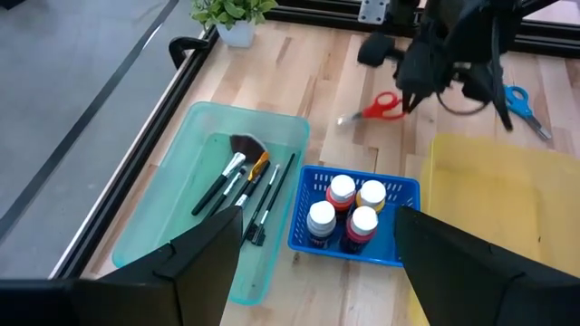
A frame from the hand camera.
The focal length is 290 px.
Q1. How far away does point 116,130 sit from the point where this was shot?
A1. 5.3 ft.

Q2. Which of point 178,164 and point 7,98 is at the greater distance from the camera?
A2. Point 7,98.

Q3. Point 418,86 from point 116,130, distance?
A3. 5.6 ft.

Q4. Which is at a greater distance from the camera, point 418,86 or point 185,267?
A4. Point 418,86.

